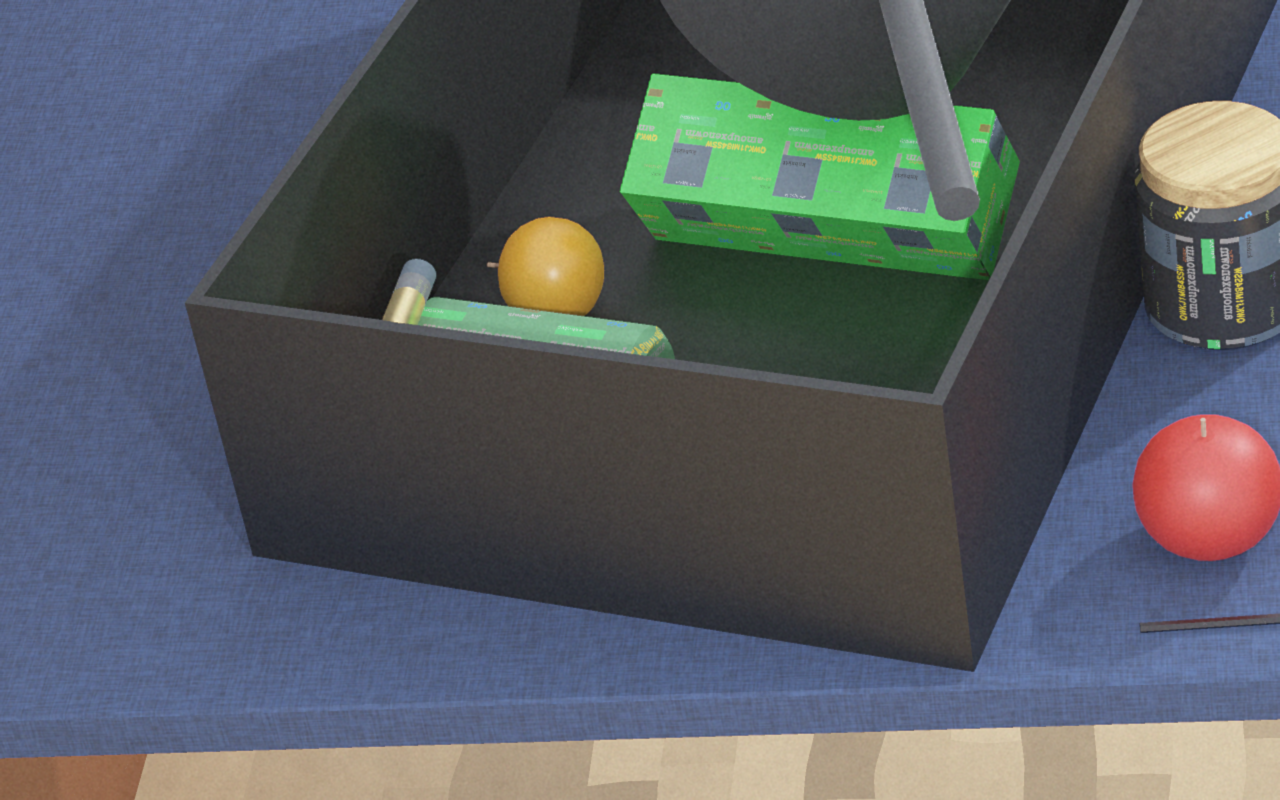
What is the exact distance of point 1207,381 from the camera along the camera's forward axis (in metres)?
2.075

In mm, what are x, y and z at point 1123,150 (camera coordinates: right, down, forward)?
(254, -131, 2060)

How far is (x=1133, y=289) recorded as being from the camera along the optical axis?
6.942 feet

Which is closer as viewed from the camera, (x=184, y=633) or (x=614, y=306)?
(x=184, y=633)

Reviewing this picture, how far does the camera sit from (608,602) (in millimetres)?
1993

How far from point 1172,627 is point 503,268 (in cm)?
44.8

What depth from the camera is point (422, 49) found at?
2170mm

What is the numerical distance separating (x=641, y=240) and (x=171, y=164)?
0.317m

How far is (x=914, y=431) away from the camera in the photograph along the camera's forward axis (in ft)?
6.032

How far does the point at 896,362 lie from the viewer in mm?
2119

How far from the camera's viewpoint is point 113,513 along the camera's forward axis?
2118 mm

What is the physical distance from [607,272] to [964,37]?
0.858ft

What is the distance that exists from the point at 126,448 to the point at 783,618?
419mm

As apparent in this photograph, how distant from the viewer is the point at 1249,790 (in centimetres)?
285.4

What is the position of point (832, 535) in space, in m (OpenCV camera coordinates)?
(0.093, 0.066, 1.903)

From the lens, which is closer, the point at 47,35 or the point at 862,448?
the point at 862,448

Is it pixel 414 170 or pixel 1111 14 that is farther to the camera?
pixel 1111 14

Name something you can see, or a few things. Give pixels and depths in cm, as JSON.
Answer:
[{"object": "jar", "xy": [1211, 224], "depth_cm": 203.4}]
